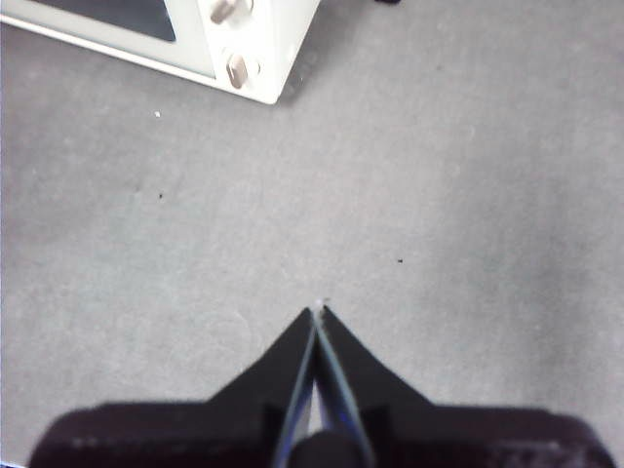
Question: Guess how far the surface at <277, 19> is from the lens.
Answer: 36.7 cm.

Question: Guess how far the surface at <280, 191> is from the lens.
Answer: 45.4 cm.

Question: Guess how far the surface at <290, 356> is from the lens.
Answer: 9.7 cm.

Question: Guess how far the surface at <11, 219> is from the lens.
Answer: 42.2 cm.

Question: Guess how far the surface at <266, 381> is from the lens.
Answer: 8.6 cm.

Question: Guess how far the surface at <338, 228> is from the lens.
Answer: 44.5 cm.

